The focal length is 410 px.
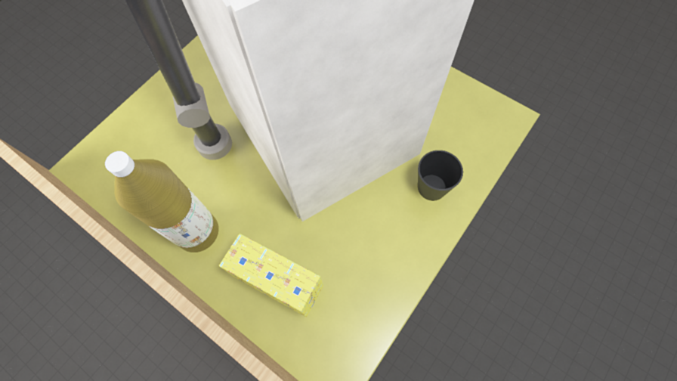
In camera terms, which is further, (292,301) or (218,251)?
(218,251)

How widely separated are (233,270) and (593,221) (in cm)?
164.7

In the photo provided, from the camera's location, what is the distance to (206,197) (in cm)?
85.2

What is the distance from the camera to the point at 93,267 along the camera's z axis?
1.711 m

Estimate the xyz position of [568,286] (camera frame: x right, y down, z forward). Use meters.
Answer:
(0.925, 0.387, 1.642)

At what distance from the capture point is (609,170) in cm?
183.6

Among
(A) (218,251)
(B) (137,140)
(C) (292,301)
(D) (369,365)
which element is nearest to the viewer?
(C) (292,301)

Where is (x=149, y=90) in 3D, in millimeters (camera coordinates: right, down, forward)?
(-445, -235, 960)

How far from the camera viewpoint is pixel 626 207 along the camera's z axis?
1.767 metres

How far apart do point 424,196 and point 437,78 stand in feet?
0.892

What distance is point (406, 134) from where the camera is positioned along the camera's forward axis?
74.8 centimetres

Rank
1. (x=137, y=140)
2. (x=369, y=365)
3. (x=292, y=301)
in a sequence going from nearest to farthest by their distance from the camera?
(x=292, y=301), (x=369, y=365), (x=137, y=140)

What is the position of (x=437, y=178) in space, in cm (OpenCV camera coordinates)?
(20.8, -2.6, 85.5)

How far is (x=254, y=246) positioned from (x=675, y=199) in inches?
76.01

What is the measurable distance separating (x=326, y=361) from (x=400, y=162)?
0.414 m

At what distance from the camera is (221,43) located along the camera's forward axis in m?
0.495

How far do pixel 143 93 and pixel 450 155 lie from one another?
711mm

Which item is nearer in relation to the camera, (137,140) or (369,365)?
(369,365)

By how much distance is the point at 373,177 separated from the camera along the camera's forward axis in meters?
0.842

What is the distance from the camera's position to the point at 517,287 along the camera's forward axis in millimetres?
1645

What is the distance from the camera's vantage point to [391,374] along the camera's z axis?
1.531m

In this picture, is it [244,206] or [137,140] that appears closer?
[244,206]

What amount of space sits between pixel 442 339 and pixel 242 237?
1140mm
